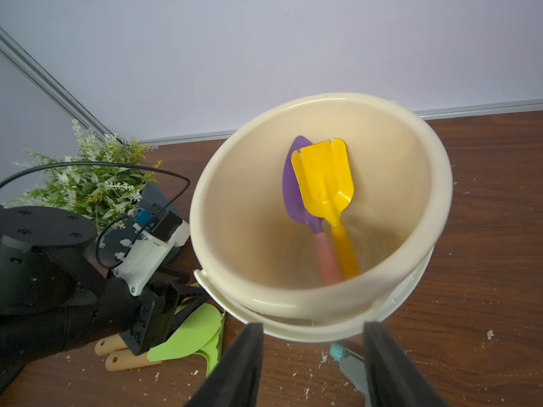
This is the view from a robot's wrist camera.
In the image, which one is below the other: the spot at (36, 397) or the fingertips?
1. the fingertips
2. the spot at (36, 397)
2.
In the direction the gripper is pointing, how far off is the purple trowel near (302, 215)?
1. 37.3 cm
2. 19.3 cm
2.
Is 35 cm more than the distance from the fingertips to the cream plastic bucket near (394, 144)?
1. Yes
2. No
1.
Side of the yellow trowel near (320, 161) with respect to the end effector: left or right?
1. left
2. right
2.
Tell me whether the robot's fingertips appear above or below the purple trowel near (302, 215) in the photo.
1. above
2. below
2.
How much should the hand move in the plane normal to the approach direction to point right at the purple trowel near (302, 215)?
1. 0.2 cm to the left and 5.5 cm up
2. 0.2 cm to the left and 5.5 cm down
2.
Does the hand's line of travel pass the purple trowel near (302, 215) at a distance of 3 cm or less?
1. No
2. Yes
1.
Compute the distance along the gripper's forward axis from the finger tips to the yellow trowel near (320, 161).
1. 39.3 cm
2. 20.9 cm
2.
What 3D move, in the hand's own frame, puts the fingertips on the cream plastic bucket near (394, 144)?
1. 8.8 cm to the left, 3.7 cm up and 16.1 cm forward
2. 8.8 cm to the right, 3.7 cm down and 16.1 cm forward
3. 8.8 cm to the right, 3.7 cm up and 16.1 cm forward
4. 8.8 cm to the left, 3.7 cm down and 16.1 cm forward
3.
